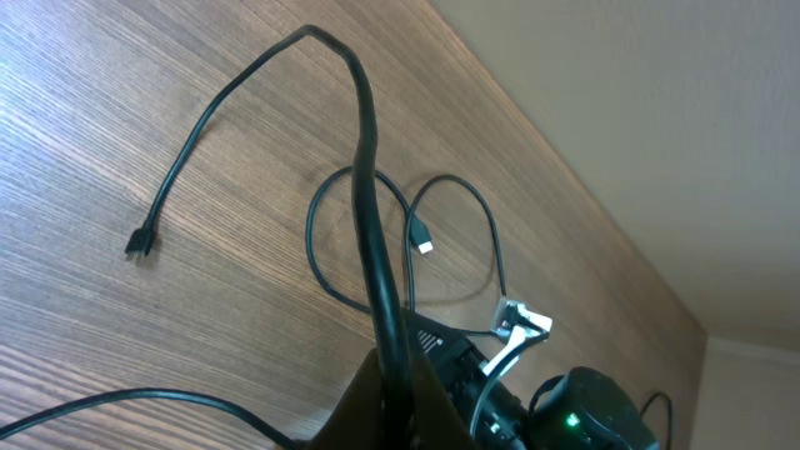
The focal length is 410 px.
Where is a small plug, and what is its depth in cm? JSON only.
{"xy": [143, 238], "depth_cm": 31.3}
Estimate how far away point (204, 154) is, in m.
0.344
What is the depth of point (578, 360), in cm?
64.3
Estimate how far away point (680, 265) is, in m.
0.750
